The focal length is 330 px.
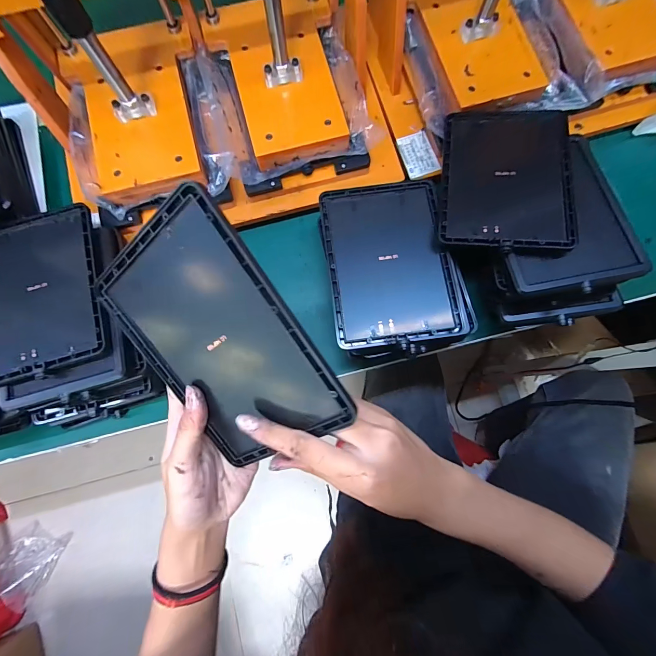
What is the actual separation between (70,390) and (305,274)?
0.25 meters

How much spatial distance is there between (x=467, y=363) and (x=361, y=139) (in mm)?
882

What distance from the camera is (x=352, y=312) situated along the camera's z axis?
0.31 m

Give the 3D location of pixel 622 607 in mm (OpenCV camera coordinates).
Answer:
(221, 209, 245)

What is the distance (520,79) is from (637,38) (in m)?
0.14

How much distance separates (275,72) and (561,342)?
100.0cm

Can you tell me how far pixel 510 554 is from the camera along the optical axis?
0.817ft

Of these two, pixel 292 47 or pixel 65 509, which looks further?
pixel 65 509

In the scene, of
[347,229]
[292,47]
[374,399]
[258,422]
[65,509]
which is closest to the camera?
[258,422]

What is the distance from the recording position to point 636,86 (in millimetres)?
386

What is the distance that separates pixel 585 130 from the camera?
1.304 ft

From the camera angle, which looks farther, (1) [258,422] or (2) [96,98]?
(2) [96,98]

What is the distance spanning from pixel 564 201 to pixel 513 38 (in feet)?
0.69

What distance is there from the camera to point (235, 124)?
35.8cm

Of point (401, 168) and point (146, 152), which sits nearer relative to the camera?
point (146, 152)

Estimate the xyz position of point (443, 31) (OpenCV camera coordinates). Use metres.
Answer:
(0.131, -0.333, 0.372)

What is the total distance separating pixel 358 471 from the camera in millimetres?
196

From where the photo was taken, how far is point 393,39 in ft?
1.18

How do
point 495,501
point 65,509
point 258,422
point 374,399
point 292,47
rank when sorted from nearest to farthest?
1. point 258,422
2. point 495,501
3. point 292,47
4. point 374,399
5. point 65,509

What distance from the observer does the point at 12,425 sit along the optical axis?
1.065 feet

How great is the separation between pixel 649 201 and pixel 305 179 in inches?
17.30

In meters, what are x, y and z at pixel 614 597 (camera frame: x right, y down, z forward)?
(0.220, 0.207, 0.252)

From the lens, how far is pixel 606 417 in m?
0.52
